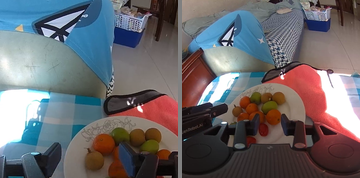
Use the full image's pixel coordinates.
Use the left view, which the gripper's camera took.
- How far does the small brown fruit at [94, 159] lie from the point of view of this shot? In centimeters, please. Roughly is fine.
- 21 cm.
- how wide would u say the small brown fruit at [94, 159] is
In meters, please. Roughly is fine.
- Maybe 0.03 m.
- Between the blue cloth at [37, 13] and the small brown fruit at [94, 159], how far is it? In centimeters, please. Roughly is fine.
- Roughly 27 cm in a straight line.
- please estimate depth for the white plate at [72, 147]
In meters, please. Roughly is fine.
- The camera is 0.24 m from the white plate at [72, 147].
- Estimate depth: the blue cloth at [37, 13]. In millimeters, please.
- Roughly 258 mm.
